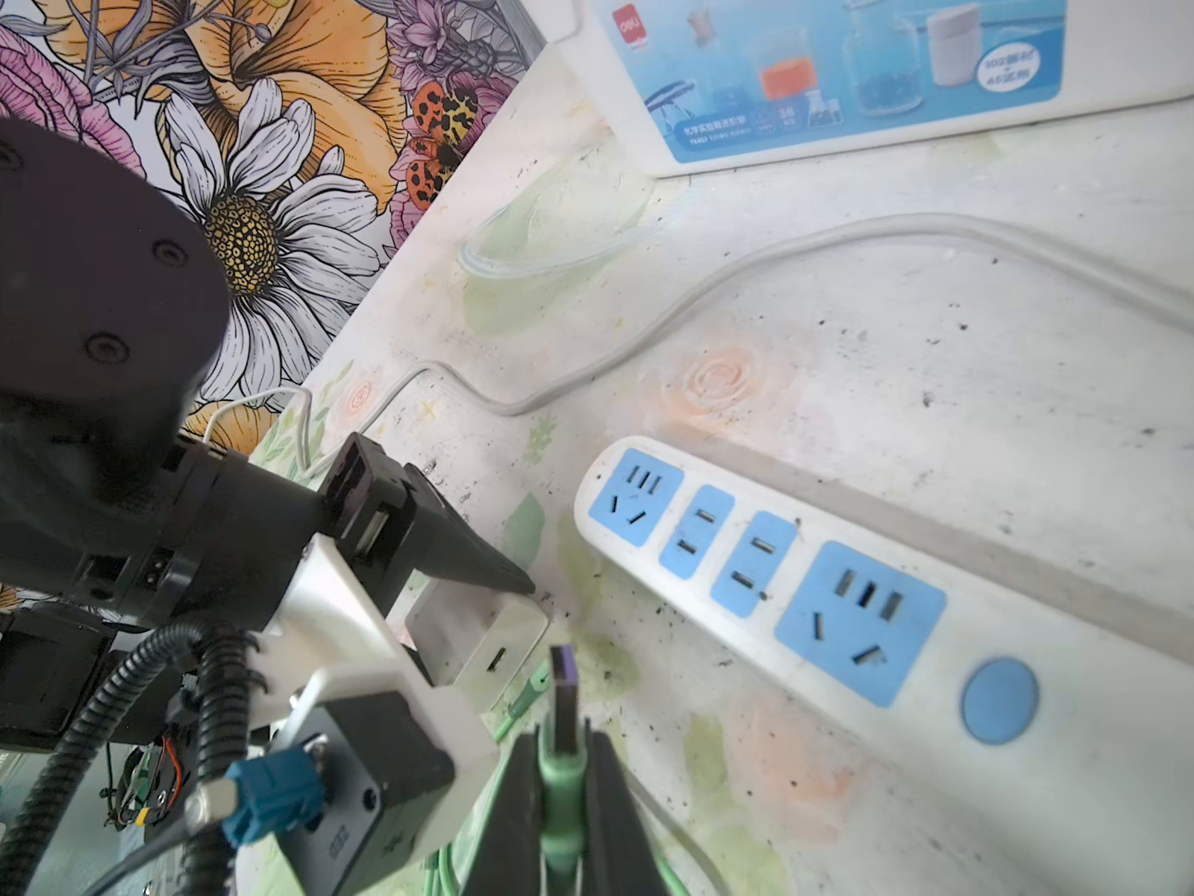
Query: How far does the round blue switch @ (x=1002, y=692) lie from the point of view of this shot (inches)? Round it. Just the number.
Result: 5
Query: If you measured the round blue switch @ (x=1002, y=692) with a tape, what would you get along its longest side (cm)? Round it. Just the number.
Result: 2
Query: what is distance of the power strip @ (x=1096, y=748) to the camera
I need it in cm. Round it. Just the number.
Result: 11
